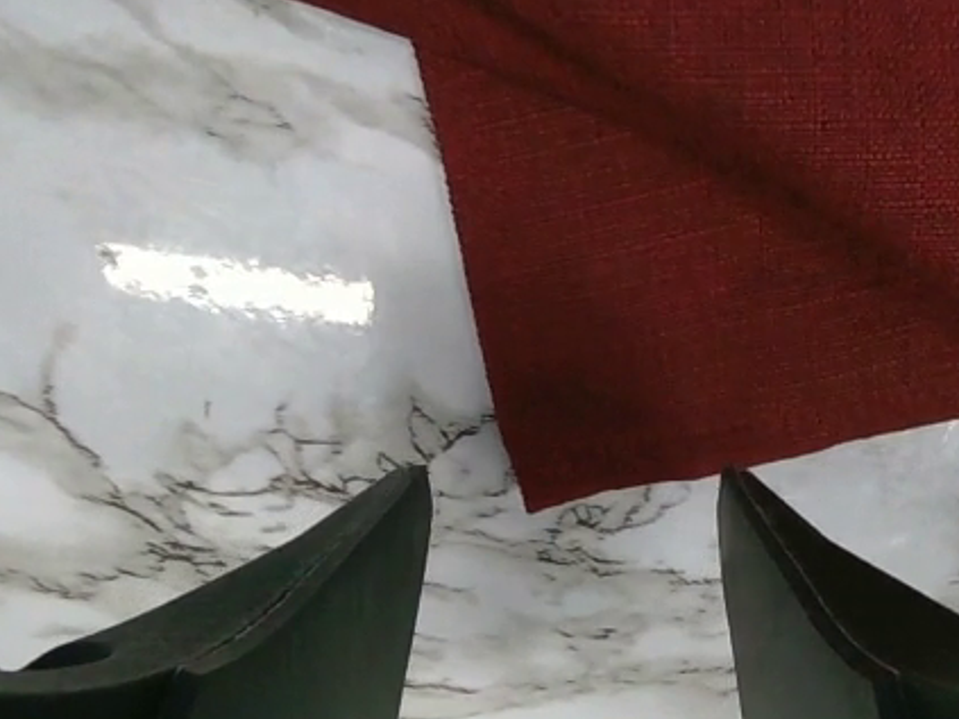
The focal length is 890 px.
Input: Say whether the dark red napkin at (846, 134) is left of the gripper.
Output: No
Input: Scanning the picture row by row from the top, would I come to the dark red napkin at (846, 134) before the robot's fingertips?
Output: Yes
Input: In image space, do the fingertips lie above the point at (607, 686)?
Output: Yes
